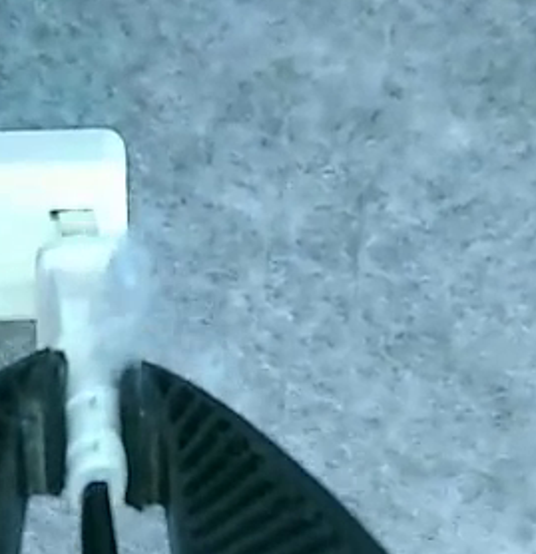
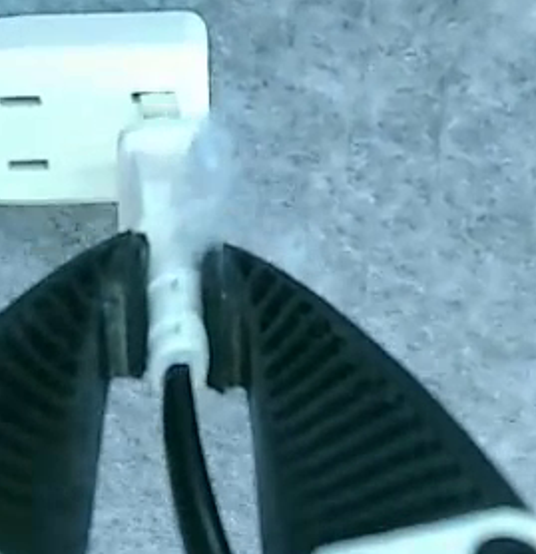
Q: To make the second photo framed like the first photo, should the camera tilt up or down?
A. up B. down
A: A
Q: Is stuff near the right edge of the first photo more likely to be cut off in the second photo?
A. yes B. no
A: A
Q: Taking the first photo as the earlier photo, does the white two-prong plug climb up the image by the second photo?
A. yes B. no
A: A
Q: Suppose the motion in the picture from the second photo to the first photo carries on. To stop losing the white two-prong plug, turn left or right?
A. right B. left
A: B
